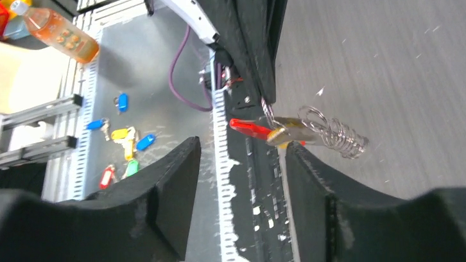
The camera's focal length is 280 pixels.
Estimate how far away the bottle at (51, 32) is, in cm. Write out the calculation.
Actual size ≈ 7.8 cm
Opposite edges: (45, 43), (62, 16)
Size in pixels = √((62 - 45)² + (43 - 16)²) = 32 px
Depth = focal length · actual size / size in pixels = 280 · 7.8 / 32 = 68.2 cm
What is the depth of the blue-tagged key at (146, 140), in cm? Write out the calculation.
Actual size ≈ 4.9 cm
Opposite edges: (137, 149), (154, 135)
Size in pixels = √((154 - 137)² + (149 - 135)²) = 22 px
Depth = focal length · actual size / size in pixels = 280 · 4.9 / 22 = 62.4 cm
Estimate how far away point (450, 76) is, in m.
0.482
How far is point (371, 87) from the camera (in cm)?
51.8
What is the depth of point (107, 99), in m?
0.711
